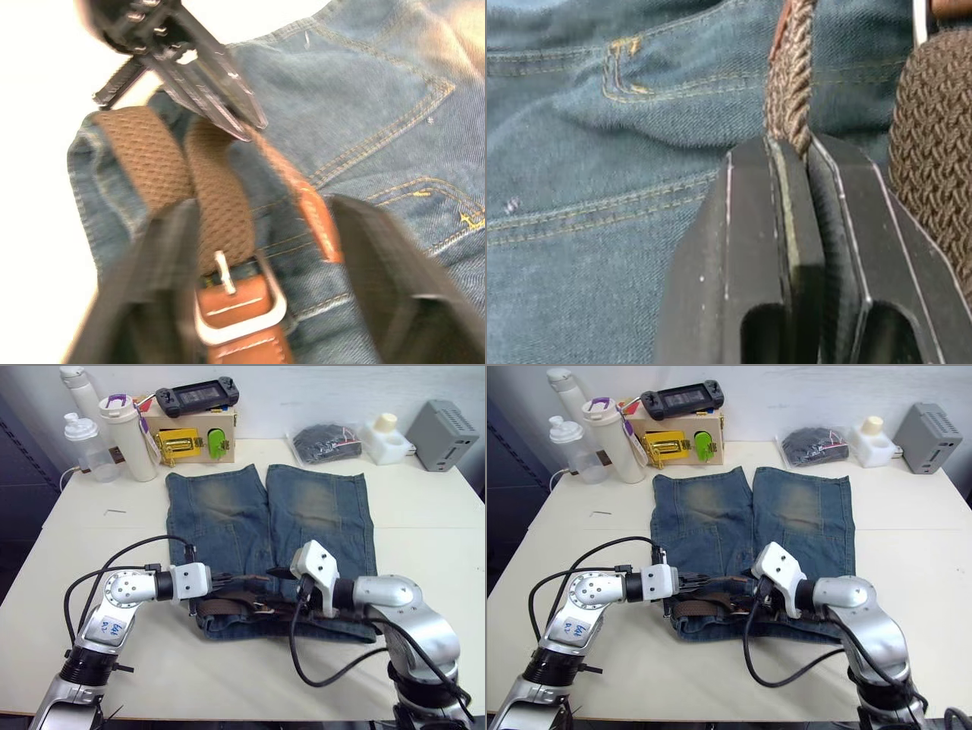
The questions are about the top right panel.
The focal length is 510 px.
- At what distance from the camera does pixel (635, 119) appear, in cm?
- 20.0 centimetres.
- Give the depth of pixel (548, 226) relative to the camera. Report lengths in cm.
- 20.4 centimetres.
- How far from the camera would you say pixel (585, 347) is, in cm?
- 17.2 centimetres.
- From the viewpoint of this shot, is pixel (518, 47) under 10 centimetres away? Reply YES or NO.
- NO.
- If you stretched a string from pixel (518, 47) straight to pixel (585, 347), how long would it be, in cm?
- 15.9 centimetres.
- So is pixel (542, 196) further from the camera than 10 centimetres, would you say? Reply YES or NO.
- YES.
